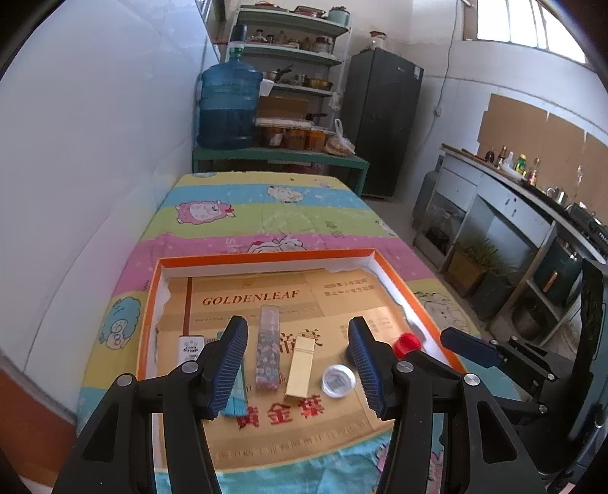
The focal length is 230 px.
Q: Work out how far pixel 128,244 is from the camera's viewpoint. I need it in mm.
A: 297mm.
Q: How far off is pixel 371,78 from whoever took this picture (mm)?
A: 1467mm.
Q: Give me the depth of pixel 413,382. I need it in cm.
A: 6.7cm.
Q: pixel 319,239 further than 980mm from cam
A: No.
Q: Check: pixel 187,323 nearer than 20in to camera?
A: Yes.
